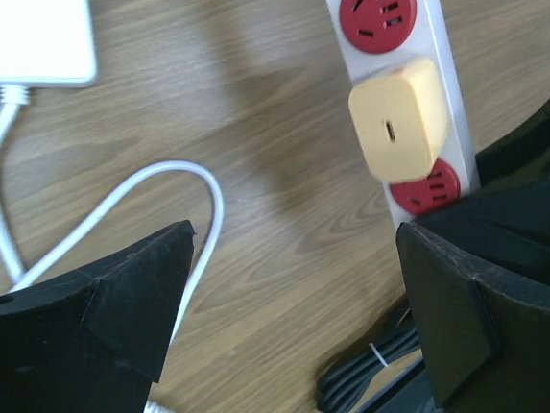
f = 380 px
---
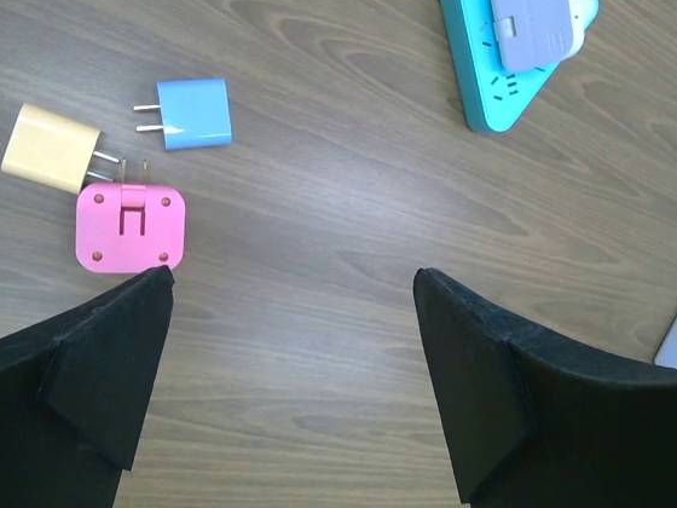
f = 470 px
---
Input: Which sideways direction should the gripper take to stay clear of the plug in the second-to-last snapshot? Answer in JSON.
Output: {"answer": "left"}
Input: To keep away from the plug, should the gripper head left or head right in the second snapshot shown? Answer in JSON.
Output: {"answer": "right"}
